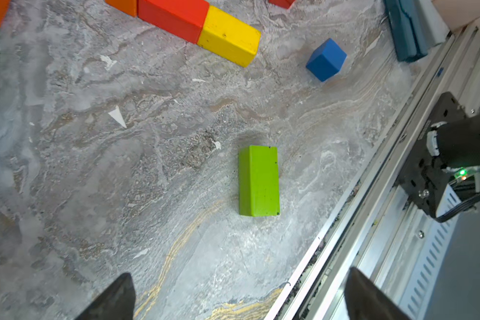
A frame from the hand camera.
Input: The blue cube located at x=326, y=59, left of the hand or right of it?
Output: right
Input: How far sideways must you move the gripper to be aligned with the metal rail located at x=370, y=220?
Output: 6.3 inches to the right
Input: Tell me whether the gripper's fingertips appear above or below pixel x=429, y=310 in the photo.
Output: above
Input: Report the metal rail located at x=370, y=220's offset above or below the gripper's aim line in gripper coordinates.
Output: 5.1 inches down
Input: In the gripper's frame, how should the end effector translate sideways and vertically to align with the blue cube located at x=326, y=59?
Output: 4.0 inches to the right / 1.5 inches up
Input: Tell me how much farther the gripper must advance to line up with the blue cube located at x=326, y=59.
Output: approximately 9.1 inches
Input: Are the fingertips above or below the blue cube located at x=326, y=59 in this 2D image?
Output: below
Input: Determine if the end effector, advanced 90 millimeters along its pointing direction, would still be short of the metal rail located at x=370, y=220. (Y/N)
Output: Y
